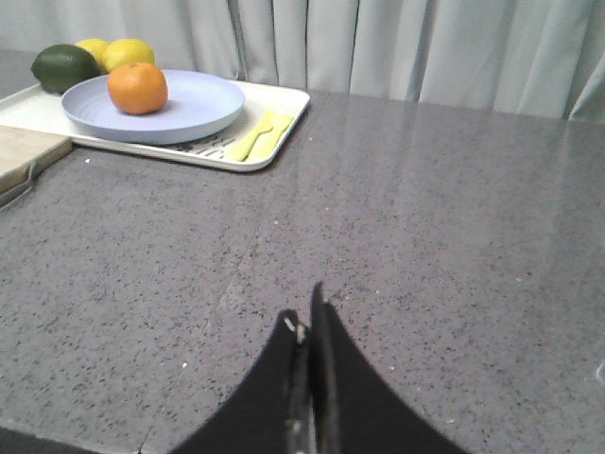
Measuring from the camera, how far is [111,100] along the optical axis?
2.065 ft

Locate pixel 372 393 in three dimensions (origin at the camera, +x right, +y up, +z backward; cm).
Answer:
(1.2, -2.9, -7.6)

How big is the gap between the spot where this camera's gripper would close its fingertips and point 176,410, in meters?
0.186

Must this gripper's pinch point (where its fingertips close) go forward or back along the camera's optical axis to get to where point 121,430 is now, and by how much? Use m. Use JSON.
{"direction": "forward", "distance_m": 0.140}

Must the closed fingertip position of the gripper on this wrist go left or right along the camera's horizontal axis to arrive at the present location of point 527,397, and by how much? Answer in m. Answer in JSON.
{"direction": "right", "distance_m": 0.137}

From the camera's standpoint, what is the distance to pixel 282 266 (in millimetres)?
382

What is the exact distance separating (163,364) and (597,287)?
1.129 feet

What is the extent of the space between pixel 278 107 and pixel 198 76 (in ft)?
0.425

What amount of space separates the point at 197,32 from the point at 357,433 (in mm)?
814

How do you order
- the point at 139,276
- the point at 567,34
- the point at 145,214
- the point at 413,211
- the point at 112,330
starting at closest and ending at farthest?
1. the point at 112,330
2. the point at 139,276
3. the point at 145,214
4. the point at 413,211
5. the point at 567,34

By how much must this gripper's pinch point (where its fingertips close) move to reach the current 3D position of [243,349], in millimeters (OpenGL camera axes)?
(-40, -56, -191)

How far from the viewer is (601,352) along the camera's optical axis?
0.325 meters

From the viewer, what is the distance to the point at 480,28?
0.679 meters

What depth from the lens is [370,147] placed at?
0.594 meters

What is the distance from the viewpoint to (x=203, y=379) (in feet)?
0.940

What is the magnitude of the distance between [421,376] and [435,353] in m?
0.024

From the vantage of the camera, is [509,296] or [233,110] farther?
[233,110]

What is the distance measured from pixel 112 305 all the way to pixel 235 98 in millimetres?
381

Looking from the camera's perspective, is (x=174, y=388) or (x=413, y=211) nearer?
(x=174, y=388)

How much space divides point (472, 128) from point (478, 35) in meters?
0.140

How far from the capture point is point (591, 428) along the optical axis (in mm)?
273

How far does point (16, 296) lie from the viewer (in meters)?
0.337

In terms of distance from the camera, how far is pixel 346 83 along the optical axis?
2.506ft

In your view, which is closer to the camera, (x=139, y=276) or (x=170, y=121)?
(x=139, y=276)

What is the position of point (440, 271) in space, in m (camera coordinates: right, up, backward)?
(0.117, -0.046, -0.389)

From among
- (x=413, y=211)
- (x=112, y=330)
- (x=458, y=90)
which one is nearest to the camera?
(x=112, y=330)

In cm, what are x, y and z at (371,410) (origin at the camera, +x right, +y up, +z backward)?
(1.1, -2.9, -7.1)
